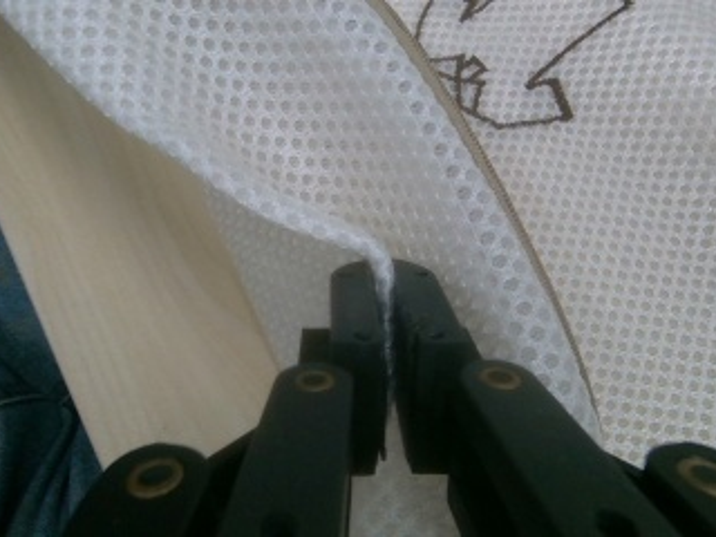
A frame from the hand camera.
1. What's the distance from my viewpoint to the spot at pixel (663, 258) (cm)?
Roughly 13.1 centimetres.
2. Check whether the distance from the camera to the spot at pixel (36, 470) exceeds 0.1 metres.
Yes.
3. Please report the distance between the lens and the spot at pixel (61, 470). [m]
Around 0.205 metres.
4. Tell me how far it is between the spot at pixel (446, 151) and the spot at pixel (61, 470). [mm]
That's roughly 215 millimetres.
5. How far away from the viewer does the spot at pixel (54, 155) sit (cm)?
Maybe 16.1 centimetres.
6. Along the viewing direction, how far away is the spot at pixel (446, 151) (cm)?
Roughly 9.4 centimetres.
